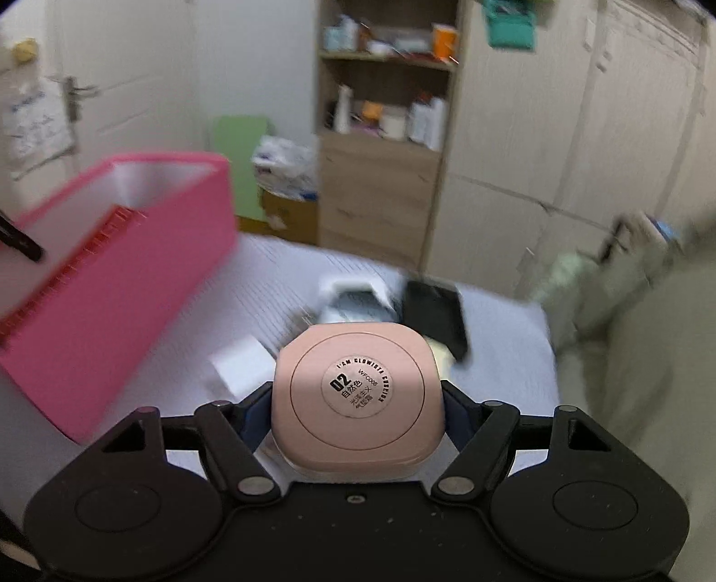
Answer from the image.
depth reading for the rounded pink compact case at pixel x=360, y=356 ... 12 centimeters
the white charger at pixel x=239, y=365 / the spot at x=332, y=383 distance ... 14 centimeters
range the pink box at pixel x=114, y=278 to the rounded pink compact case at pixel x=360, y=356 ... 20 centimeters
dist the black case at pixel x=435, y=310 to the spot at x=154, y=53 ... 177 centimeters
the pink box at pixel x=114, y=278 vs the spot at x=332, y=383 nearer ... the spot at x=332, y=383
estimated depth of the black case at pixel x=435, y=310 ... 31 centimeters
